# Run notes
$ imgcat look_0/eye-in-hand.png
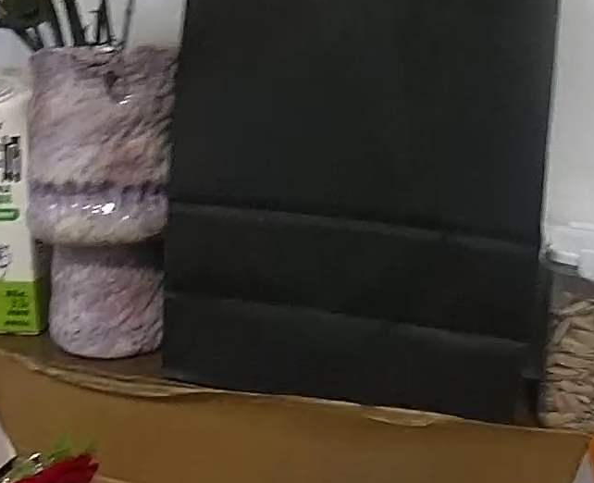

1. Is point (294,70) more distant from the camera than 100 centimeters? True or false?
false
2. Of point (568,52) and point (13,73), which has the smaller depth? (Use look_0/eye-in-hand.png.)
point (568,52)
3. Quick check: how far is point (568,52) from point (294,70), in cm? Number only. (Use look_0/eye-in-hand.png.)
20.9
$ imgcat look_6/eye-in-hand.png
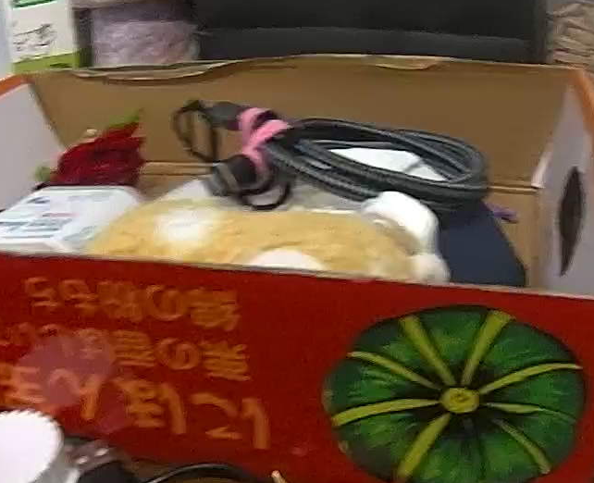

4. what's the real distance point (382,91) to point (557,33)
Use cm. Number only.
17.9
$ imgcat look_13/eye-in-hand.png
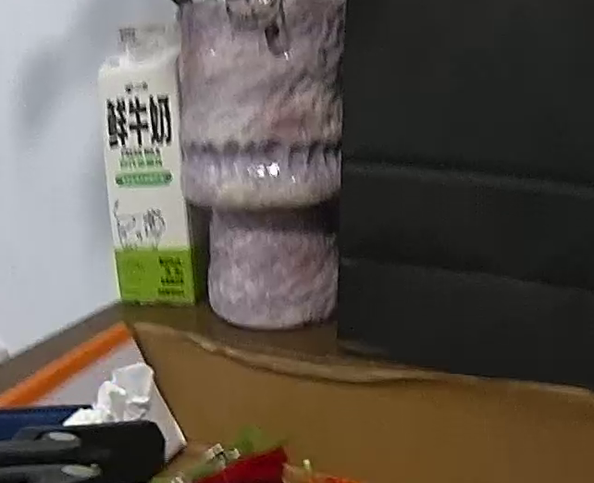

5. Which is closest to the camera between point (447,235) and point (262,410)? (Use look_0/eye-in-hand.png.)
point (262,410)
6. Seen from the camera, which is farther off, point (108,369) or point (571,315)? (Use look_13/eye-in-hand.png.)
point (571,315)
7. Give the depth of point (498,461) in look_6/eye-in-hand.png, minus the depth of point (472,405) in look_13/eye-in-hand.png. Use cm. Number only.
-11.8
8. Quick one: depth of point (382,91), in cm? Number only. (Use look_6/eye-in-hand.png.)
35.3
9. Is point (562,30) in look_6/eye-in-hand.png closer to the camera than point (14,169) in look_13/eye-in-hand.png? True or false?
true
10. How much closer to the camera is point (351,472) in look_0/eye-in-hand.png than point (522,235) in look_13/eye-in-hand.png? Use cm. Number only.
9.6
